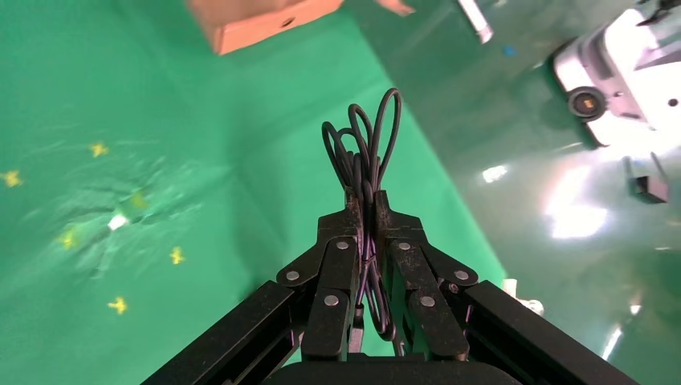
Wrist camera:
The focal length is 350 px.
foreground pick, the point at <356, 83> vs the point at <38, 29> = point at <38, 29>
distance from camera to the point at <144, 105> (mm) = 354
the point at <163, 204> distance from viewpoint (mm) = 342
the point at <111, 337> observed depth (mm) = 301
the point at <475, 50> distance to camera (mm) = 705
